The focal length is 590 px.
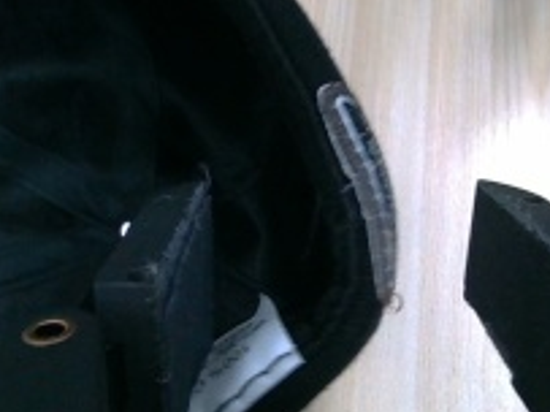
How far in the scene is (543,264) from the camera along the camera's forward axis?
0.078m

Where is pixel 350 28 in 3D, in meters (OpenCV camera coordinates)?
(0.028, -0.066, 0.215)

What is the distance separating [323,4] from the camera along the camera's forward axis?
0.718ft

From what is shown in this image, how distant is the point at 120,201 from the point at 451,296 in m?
0.113

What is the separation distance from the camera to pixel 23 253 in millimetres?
195

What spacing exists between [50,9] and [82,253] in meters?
0.080

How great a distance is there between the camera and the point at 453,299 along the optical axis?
0.188 m

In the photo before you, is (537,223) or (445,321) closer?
(537,223)

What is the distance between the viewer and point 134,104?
0.194 meters

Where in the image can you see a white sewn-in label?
(223,375)

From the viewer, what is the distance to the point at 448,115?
0.204 metres

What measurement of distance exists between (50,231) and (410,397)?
0.419ft

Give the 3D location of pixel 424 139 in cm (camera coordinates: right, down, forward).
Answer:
(5.2, -2.3, 20.3)

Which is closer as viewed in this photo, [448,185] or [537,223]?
[537,223]

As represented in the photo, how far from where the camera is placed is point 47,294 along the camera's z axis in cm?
19.3

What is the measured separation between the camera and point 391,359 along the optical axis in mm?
185

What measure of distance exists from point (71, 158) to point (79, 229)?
0.024 m
